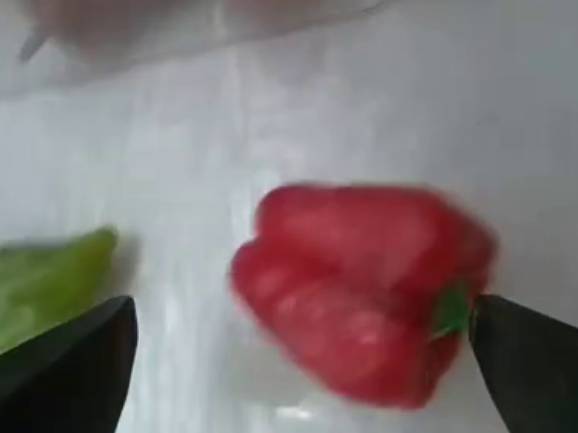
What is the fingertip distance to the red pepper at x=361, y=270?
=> That's about 1.2 in.
